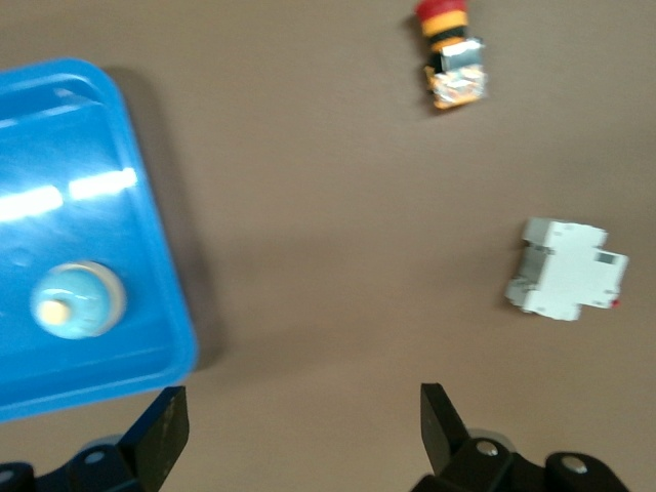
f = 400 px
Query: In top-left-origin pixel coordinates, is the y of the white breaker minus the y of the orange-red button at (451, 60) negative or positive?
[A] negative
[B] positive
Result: [B] positive
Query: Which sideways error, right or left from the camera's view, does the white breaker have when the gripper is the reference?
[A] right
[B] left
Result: [A] right
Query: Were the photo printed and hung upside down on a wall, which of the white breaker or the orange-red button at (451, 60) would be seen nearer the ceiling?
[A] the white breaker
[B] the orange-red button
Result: [A] the white breaker
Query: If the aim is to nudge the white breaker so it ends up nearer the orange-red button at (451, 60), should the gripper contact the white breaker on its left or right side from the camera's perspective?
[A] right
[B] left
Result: [A] right
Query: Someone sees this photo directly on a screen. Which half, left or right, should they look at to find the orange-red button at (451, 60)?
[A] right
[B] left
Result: [A] right
